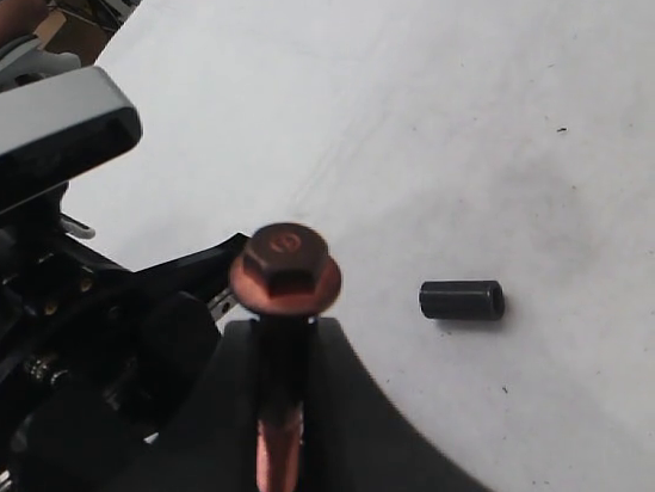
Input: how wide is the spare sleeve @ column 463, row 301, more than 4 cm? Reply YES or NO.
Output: NO
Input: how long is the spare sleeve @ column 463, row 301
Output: 3.7 cm
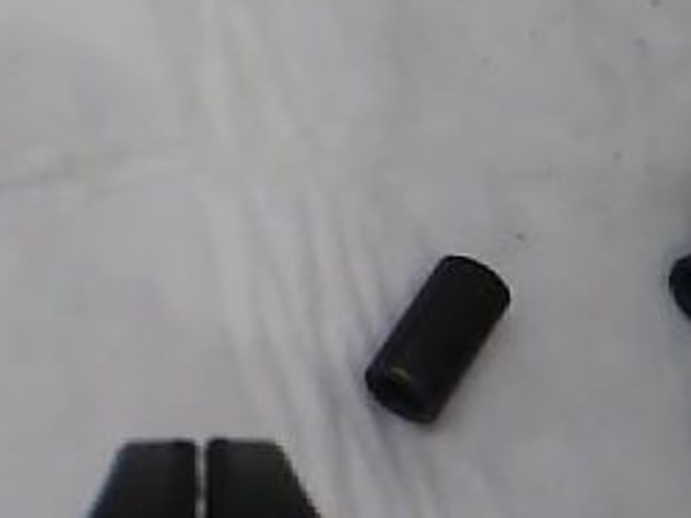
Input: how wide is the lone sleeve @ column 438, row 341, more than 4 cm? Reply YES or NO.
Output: NO
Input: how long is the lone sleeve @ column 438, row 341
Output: 3.6 cm
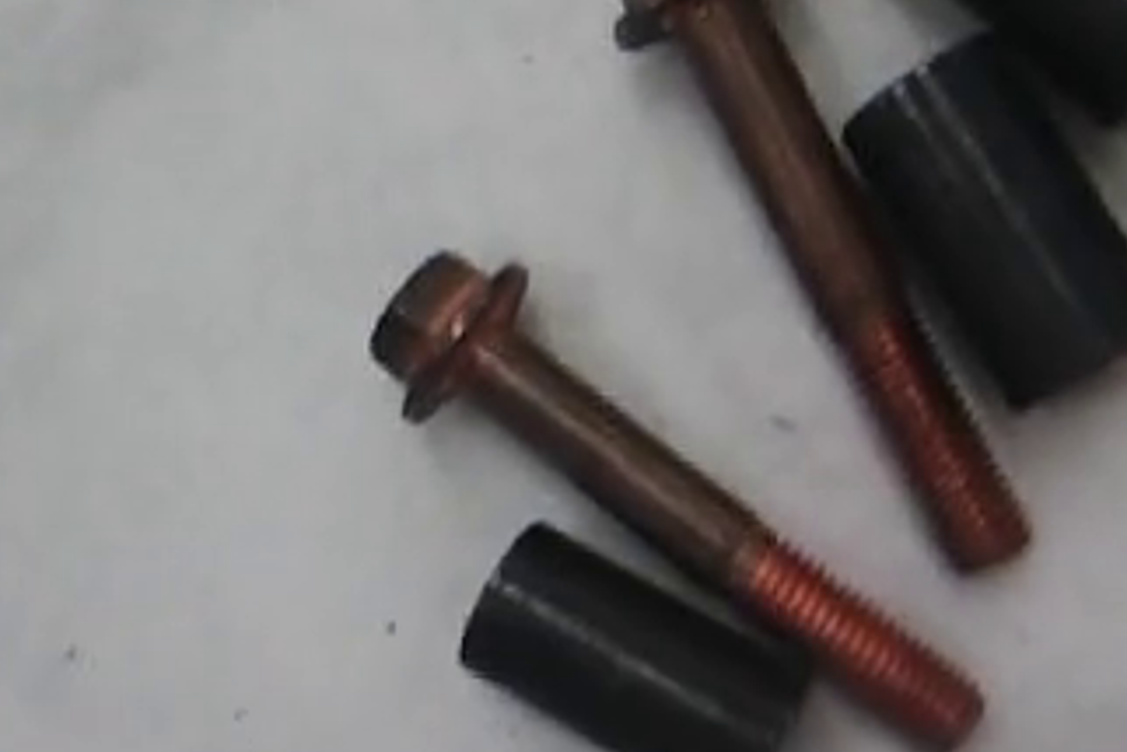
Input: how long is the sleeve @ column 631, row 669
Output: 3.3 cm
